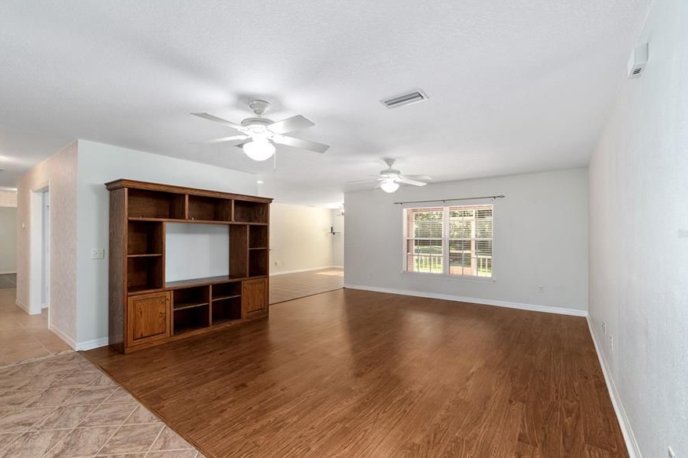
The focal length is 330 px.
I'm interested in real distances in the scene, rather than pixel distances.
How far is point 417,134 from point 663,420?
2.97m

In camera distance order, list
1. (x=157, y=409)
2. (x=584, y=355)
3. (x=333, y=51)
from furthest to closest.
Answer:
1. (x=584, y=355)
2. (x=157, y=409)
3. (x=333, y=51)

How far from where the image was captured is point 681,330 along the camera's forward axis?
56.7 inches

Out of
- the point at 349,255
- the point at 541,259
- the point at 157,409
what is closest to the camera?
the point at 157,409

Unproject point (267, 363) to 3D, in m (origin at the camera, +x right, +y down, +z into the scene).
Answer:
(-0.82, 1.43, 3.45)

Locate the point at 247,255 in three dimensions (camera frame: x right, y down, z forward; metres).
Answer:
(-1.57, 0.43, 5.22)

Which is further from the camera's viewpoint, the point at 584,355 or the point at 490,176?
the point at 490,176

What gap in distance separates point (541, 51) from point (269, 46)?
65.5 inches

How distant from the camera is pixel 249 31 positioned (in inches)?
72.0

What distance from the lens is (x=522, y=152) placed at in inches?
182

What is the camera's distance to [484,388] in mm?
2993

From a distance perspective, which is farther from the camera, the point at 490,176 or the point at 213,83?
the point at 490,176

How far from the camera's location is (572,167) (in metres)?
5.75

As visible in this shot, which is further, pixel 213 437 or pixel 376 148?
pixel 376 148

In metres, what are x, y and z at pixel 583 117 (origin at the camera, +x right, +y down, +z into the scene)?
(2.27, -1.06, 3.35)

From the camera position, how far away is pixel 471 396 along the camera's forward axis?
2.84m

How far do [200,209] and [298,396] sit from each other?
337 centimetres

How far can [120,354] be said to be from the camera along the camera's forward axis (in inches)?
141

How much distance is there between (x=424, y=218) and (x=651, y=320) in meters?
5.71

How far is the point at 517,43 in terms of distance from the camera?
6.67 ft

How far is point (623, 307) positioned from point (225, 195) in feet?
14.8

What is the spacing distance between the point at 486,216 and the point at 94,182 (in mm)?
6534

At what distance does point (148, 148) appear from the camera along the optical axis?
4.15 m
